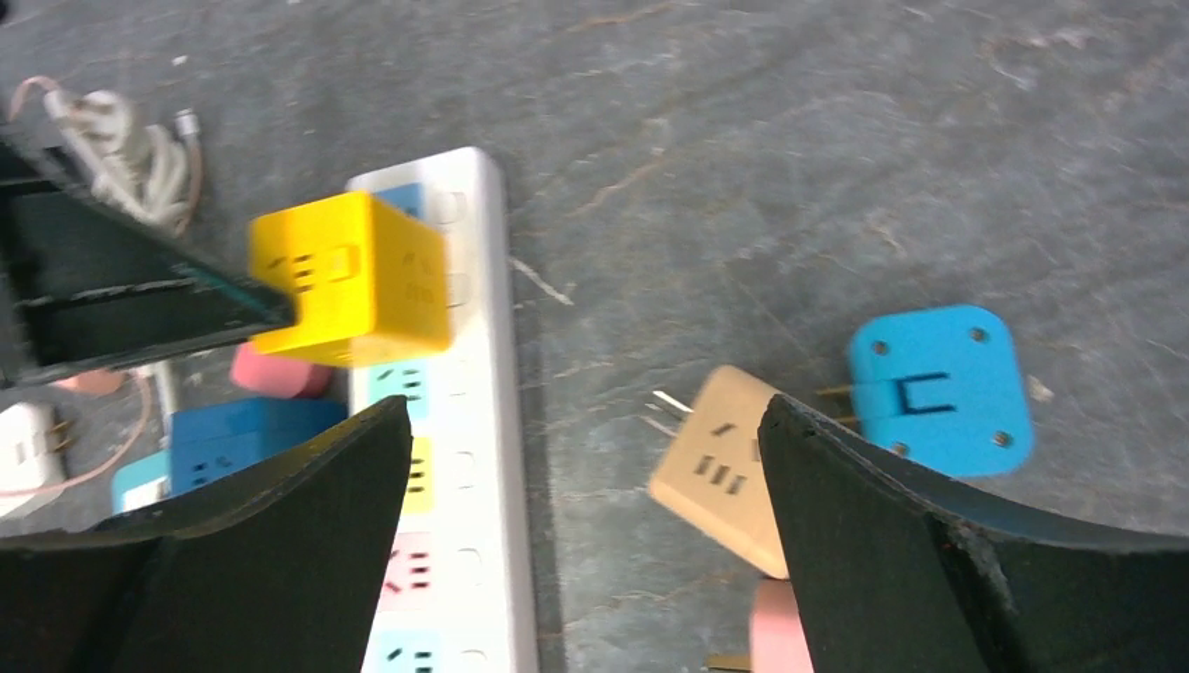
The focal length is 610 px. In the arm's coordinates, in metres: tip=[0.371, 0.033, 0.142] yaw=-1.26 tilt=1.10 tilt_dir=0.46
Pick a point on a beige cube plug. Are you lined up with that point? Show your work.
Beige cube plug: at (707, 484)
Where the gripper would land if lowered vertically: (673, 428)
Error right in the picture ≈ 0.020 m
Error up in the picture ≈ -0.022 m
Picture right, in the arm's axes = (cos(yaw), sin(yaw)) = (cos(-1.26), sin(-1.26)) = (0.306, -0.952)
Picture up, in the arm's axes = (-sin(yaw), cos(yaw)) = (0.952, 0.306)
Move = error right × picture right + error up × picture up = 0.020 × (0.306, -0.952) + (-0.022) × (0.952, 0.306) = (-0.015, -0.026) m
Target = tip + move = (0.371, 0.033) + (-0.015, -0.026) = (0.356, 0.007) m
Length of the move = √((-0.015)² + (-0.026)²) = 0.030 m
Lined up (within 0.02 m)? 0.030 ≥ 0.02, so no
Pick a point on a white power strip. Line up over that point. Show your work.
White power strip: at (456, 624)
Where the gripper would land if lowered vertically: (673, 428)
Error right in the picture ≈ -0.092 m
Error up in the picture ≈ -0.084 m
Picture right, in the arm's axes = (cos(yaw), sin(yaw)) = (cos(-1.26), sin(-1.26)) = (0.306, -0.952)
Picture up, in the arm's axes = (-sin(yaw), cos(yaw)) = (0.952, 0.306)
Move = error right × picture right + error up × picture up = -0.092 × (0.306, -0.952) + (-0.084) × (0.952, 0.306) = (-0.108, 0.062) m
Target = tip + move = (0.371, 0.033) + (-0.108, 0.062) = (0.263, 0.095) m
Length of the move = √((-0.108)² + 0.062²) = 0.125 m
Lined up already (within 0.02 m)? 0.125 ≥ 0.02, so no
